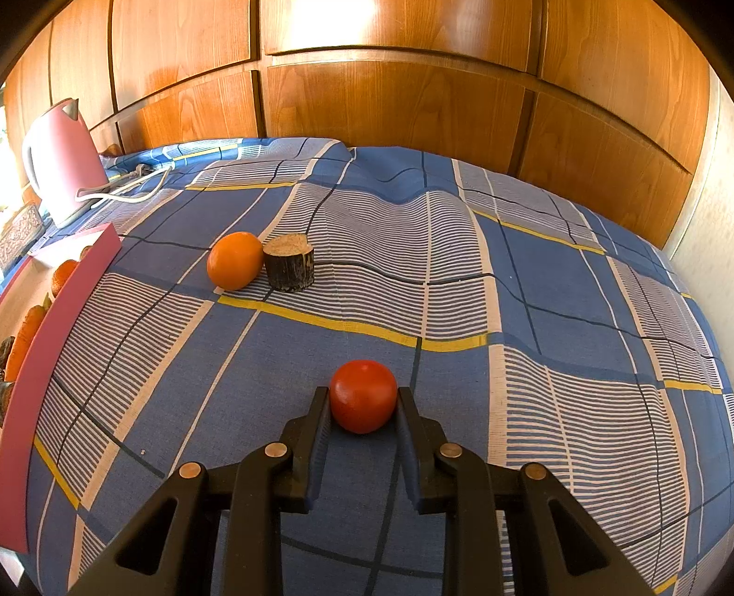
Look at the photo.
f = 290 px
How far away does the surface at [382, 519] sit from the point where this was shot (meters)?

It's about 0.082 meters away.

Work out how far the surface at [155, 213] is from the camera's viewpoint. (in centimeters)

The camera is 25.1 centimeters from the surface at [155, 213].

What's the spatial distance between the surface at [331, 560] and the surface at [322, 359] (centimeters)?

Looks like 9.4 centimeters.

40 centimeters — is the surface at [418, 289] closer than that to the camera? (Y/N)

Y

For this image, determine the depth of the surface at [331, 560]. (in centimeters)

It's roughly 6.9 centimeters from the lens.

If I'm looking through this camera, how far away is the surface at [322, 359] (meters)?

Roughly 0.138 meters.

